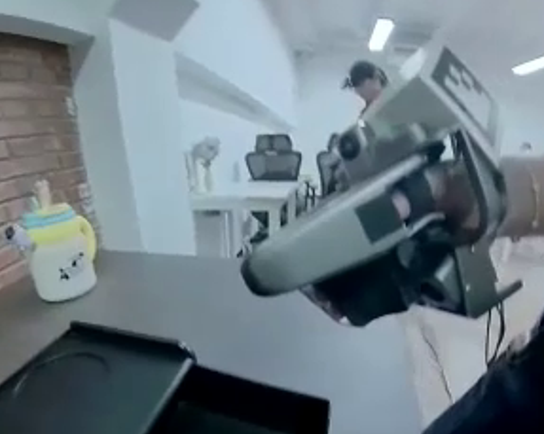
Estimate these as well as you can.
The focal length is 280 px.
From the camera's point of view, which is nearer: the mug or point (459, 184)?
=> point (459, 184)
Of point (272, 353) and point (289, 175), which sits deeper in the scene?
=> point (289, 175)
Point (105, 160): how much farther than point (387, 241)? I need it in cm.
=> 77.3 centimeters
